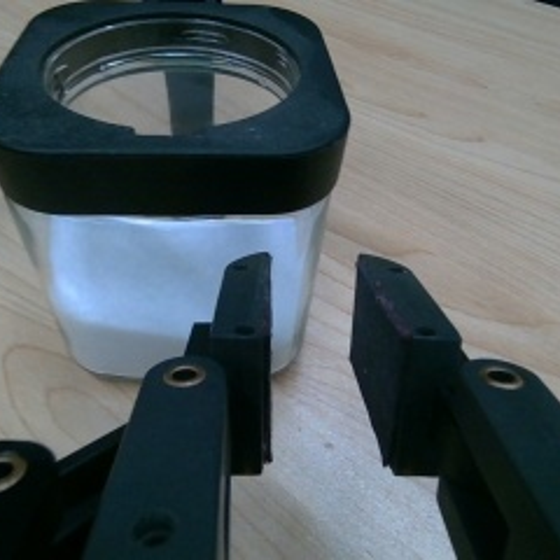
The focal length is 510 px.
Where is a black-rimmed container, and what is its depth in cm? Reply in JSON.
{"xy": [162, 115], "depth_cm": 15.2}
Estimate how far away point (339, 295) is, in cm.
17.7
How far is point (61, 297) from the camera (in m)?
0.12
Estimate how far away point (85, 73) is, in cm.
12.6
